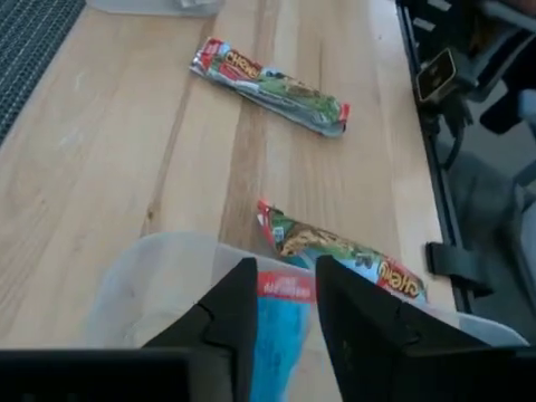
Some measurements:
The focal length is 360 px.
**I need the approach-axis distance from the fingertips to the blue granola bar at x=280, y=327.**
0.017 metres

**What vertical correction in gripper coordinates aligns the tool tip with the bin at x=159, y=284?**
down: 0.058 metres

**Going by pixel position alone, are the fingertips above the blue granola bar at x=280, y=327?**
yes

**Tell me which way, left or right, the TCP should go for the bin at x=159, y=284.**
left

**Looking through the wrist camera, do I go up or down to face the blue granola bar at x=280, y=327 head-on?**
down

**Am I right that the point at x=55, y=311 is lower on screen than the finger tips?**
yes

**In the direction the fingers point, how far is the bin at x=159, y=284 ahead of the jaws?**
0.082 metres

